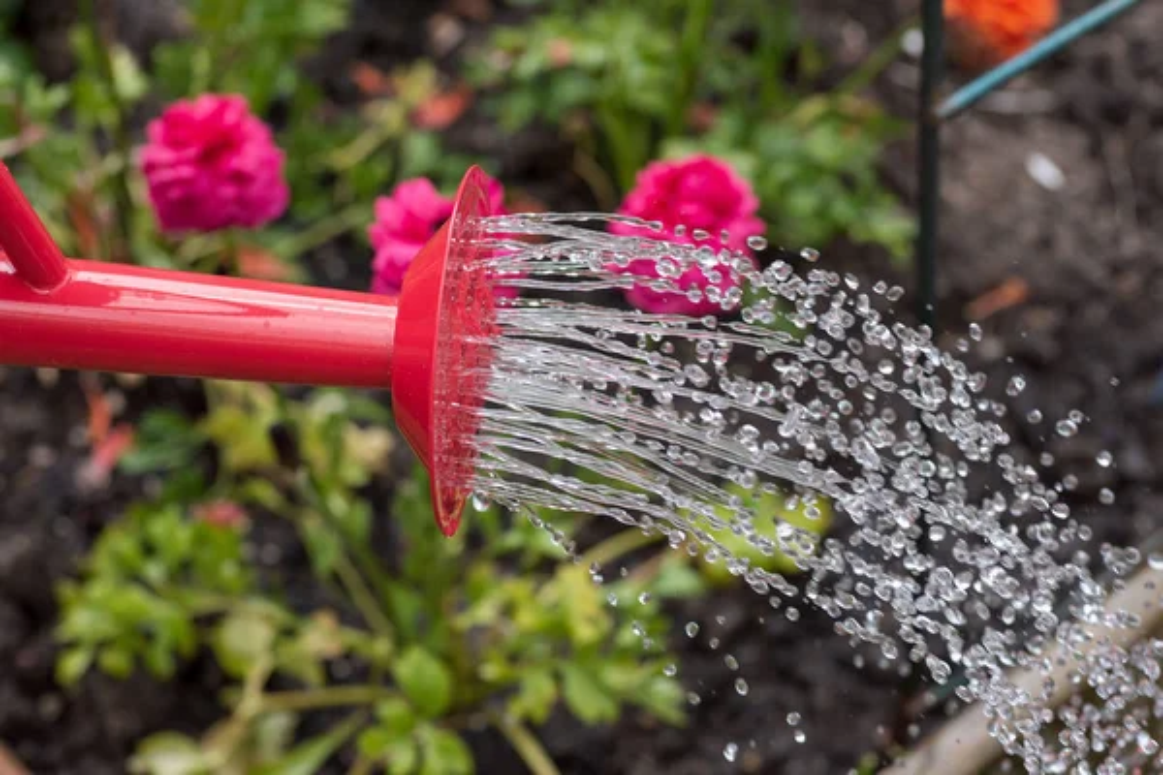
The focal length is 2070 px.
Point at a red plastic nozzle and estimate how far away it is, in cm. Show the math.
Pixel: (446, 353)
Edge pixels: (439, 524), (473, 167)
Apparent size = √((473 - 439)² + (524 - 167)²) = 359 px
Real size ≈ 9.8 cm
Depth = focal length · real size / apparent size = 2070 · 9.8 / 359 = 56.5 cm
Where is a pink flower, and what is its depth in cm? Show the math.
Pixel: (691, 212)
Edge pixels: (661, 312), (710, 157)
Apparent size = √((710 - 661)² + (312 - 157)²) = 163 px
Real size ≈ 5.4 cm
Depth = focal length · real size / apparent size = 2070 · 5.4 / 163 = 68.6 cm
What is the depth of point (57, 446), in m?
0.925
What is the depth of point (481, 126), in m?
1.028
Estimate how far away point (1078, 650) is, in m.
0.710
